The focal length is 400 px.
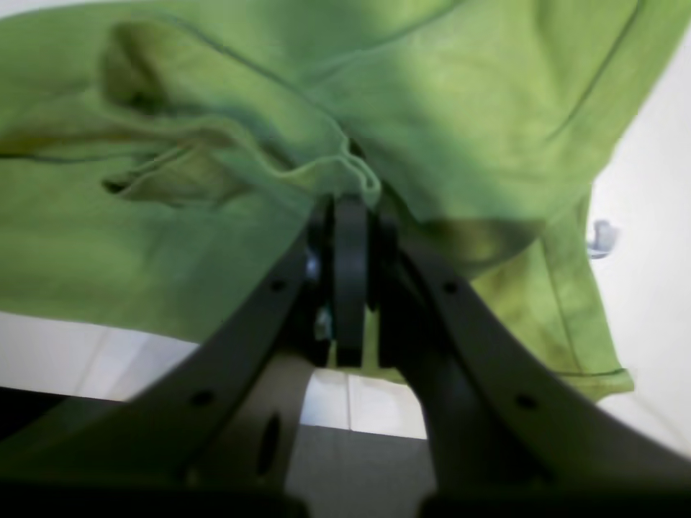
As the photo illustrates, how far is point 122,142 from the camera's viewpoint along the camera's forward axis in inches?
7.00

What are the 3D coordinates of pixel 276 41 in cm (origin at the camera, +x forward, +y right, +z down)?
(14.7, -2.6, -8.1)

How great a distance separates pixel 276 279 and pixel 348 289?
0.016 meters

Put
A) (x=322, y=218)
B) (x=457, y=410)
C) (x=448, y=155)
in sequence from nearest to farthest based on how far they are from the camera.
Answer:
(x=457, y=410) → (x=322, y=218) → (x=448, y=155)

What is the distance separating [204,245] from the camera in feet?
0.608

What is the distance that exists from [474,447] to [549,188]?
11.2 centimetres

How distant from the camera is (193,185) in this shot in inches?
6.97

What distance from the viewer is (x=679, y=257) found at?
16.2 centimetres

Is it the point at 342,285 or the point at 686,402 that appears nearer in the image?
the point at 342,285

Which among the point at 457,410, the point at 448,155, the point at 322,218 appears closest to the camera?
the point at 457,410

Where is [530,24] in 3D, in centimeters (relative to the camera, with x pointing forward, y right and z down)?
(13.2, 6.4, -8.0)

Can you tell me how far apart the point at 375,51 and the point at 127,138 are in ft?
0.374

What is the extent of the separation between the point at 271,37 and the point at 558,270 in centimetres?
14.3

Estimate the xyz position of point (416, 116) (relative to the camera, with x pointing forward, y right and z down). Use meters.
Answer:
(0.140, 0.026, -0.051)

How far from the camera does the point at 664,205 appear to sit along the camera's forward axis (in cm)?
15.8

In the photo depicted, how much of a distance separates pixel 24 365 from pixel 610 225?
1.224 ft

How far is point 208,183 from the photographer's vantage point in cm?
17.6

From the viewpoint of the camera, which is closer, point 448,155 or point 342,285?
point 342,285

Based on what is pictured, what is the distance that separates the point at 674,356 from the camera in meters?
0.174

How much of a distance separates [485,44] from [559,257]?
0.277 feet

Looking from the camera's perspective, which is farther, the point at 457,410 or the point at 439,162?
the point at 439,162

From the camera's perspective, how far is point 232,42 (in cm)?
15.0

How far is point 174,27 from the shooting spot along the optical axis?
15.0cm
